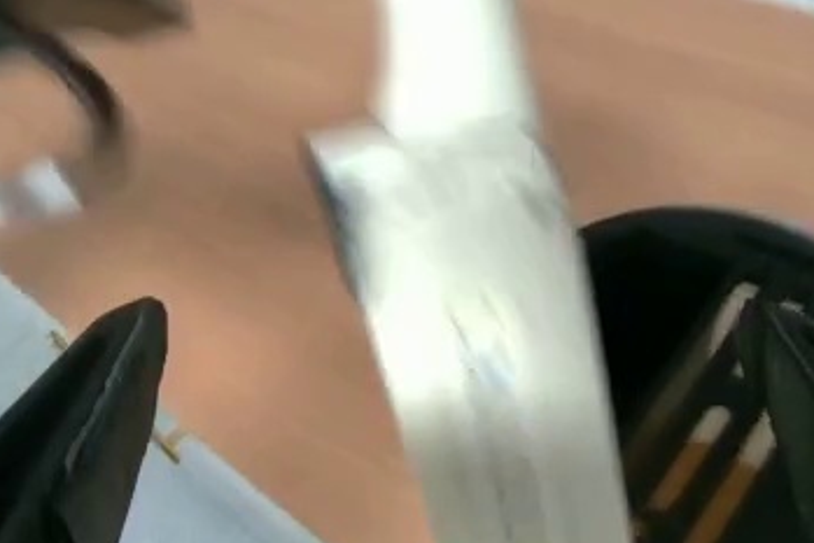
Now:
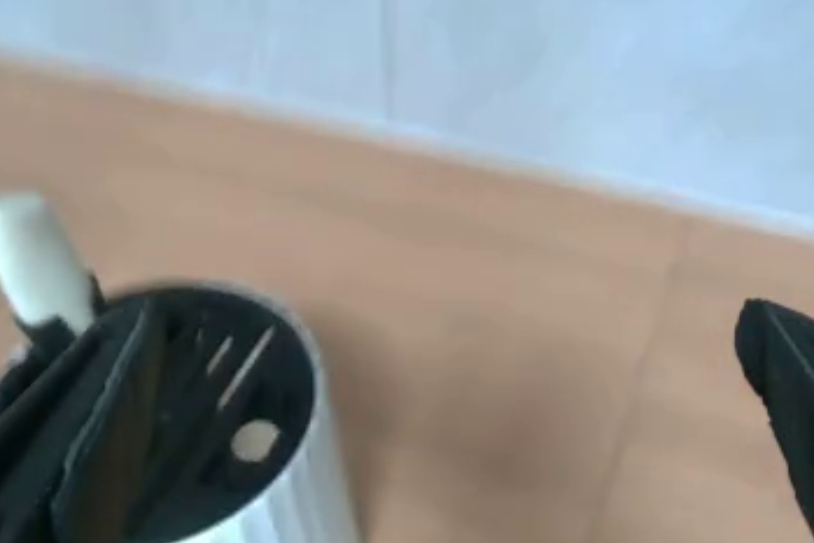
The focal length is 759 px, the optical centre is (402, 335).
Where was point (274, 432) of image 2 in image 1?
out of view
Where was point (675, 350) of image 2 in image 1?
out of view
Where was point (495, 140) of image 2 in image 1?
out of view
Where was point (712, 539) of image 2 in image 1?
out of view
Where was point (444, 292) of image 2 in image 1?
out of view
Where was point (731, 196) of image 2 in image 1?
out of view
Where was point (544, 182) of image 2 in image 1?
out of view
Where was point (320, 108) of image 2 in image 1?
out of view
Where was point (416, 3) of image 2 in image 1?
out of view
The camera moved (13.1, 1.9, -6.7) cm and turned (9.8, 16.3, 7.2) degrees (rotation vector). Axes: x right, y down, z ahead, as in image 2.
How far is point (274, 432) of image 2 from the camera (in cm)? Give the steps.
Match in image 1: out of view, so can't triangulate
Estimated depth ≈ 33.2 cm
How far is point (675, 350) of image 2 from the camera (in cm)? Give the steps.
Match in image 1: out of view, so can't triangulate
Estimated depth ≈ 61.0 cm
